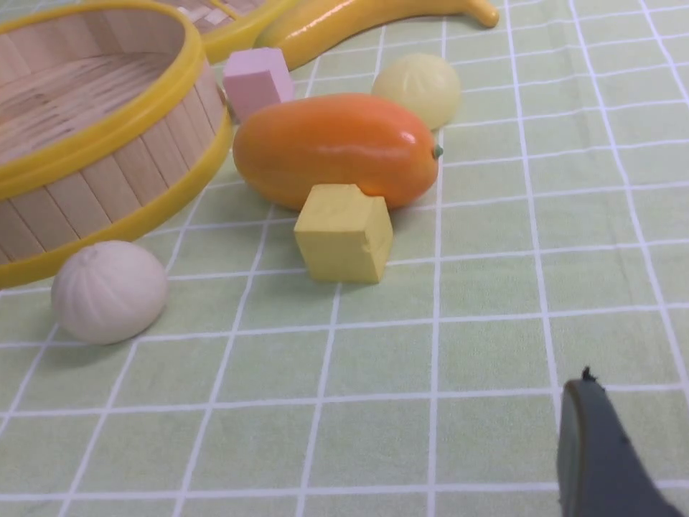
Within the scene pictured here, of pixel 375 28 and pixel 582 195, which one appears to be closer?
pixel 582 195

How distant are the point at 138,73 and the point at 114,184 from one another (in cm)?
15.6

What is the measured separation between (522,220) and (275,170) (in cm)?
12.8

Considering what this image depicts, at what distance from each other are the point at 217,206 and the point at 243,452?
0.168 m

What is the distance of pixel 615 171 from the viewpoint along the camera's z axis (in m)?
0.328

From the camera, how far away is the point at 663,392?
0.764 ft

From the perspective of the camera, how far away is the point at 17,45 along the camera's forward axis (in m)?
0.498

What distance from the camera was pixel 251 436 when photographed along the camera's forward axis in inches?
10.40

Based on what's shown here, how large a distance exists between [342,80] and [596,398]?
39.7cm

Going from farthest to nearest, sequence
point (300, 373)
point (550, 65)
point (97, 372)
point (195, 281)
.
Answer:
1. point (550, 65)
2. point (195, 281)
3. point (97, 372)
4. point (300, 373)

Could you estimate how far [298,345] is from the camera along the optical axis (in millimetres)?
293

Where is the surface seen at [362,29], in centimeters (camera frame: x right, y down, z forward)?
(1.4, -17.6, 50.7)

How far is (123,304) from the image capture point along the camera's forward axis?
0.305 m

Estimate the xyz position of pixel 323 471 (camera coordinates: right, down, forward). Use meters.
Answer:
(-0.008, 0.080, 0.245)

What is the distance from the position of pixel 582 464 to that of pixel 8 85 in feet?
1.699

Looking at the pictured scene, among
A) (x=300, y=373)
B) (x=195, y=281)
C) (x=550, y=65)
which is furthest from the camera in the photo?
(x=550, y=65)

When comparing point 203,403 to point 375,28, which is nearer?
point 203,403

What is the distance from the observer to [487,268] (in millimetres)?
299

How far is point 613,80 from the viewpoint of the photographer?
1.276ft

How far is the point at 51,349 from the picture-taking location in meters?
0.330

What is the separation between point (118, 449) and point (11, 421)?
60mm

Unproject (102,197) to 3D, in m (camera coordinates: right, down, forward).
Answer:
(-0.128, -0.032, 0.360)

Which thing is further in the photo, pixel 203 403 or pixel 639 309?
pixel 203 403
